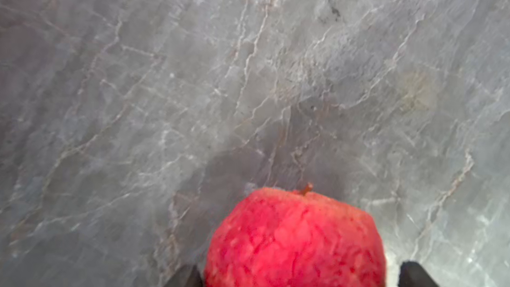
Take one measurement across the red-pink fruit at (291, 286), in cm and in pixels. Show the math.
Actual size ≈ 4.9 cm
Opposite edges: (205, 286), (384, 286)
Size in the image = 384 - 205 = 179 px
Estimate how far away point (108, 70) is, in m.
0.129
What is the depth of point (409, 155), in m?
0.138
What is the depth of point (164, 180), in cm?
12.7
